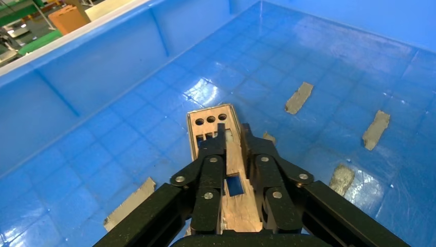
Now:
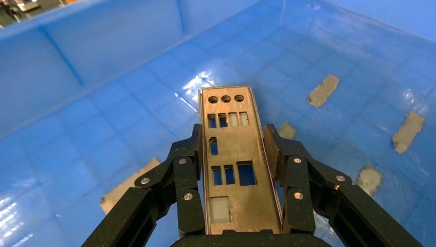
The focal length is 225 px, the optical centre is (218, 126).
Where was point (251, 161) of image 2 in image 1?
[238, 173]
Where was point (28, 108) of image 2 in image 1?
[29, 143]
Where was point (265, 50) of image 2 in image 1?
[243, 64]
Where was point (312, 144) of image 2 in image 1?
[290, 150]
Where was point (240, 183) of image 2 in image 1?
[229, 194]
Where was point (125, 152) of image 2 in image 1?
[122, 175]
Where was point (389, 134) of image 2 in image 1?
[359, 133]
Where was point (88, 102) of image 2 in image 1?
[84, 131]
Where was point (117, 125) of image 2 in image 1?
[113, 150]
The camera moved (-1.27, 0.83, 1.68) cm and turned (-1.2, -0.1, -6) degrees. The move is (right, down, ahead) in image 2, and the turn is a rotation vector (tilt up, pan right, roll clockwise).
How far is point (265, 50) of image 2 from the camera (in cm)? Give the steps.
Same point in image 1: (243, 64)
Lens distortion: small
With the camera's turn undone = (243, 64) rotated by (1.2, 0.1, 6) degrees = (250, 62)
Disparity in x = 250 − 265 = -15 px
Pixels from centre = 250 − 218 = 32 px
Depth = (focal length × move right − pixels from centre × move ahead) ÷ disparity = (225 × (-1.27) − 32 × 1.68) ÷ (-15) = (-285.75 − 53.76) ÷ (-15) = -339.51 ÷ (-15) = 22.6 cm
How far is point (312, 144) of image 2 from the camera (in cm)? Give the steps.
Same point in image 1: (290, 150)
Lens distortion: small
With the camera's turn undone = (290, 150) rotated by (1.2, 0.1, 6) degrees = (288, 153)
Disparity in x = 288 − 312 = -24 px
Pixels from centre = 288 − 218 = 70 px
Depth = (focal length × move right − pixels from centre × move ahead) ÷ disparity = (225 × (-1.27) − 70 × 1.68) ÷ (-24) = (-285.75 − 117.6) ÷ (-24) = -403.35 ÷ (-24) = 16.8 cm
